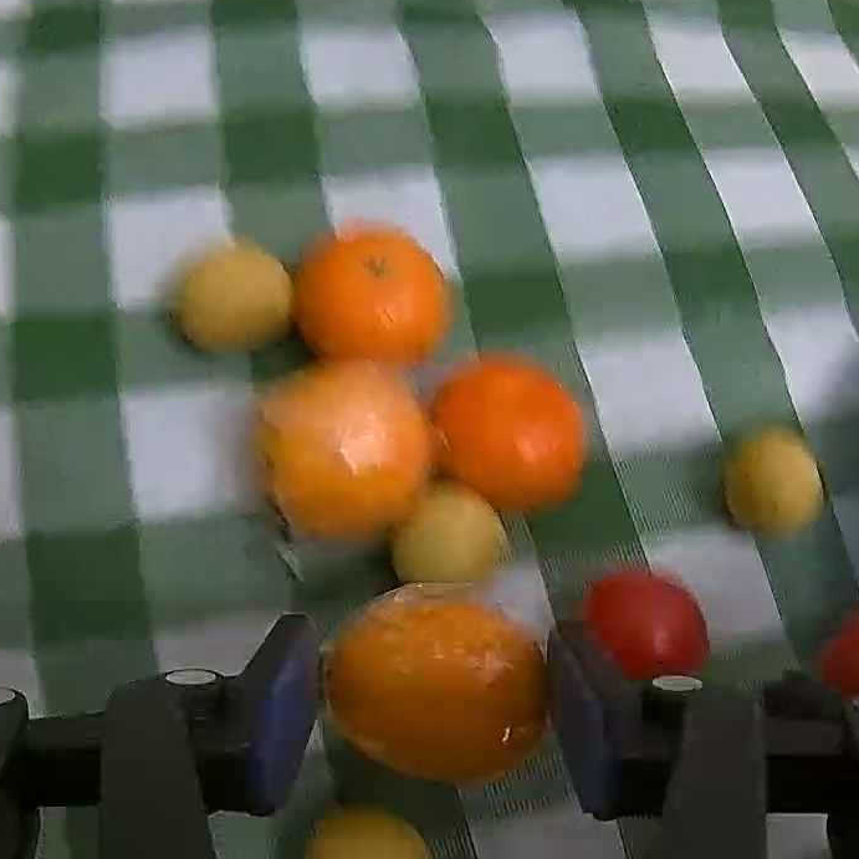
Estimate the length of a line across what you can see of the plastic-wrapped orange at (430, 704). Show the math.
Real span ≈ 2.8 cm
Endpoints: (404, 774), (469, 601)
Apparent span = √((469 − 404)² + (774 − 601)²) = 185 px
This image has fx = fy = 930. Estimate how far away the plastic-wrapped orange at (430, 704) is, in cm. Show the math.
Distance from the camera = focal length × real span / apparent span = 930 × 2.8 / 185 = 14.1 cm
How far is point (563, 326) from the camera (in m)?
0.245
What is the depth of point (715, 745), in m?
0.085
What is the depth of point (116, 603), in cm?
18.9
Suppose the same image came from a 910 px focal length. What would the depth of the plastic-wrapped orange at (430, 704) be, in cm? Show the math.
Distance from the camera = focal length × real span / apparent span = 910 × 2.8 / 185 = 13.8 cm
